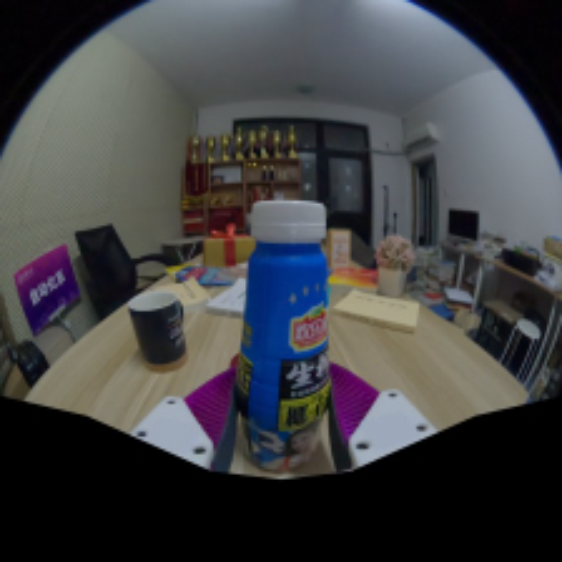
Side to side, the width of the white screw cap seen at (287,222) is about 1.7 centimeters.
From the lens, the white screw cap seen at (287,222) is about 8.9 centimeters away.
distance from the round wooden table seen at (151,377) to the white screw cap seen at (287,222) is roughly 29.5 centimeters
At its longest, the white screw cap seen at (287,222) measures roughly 3.2 centimeters.
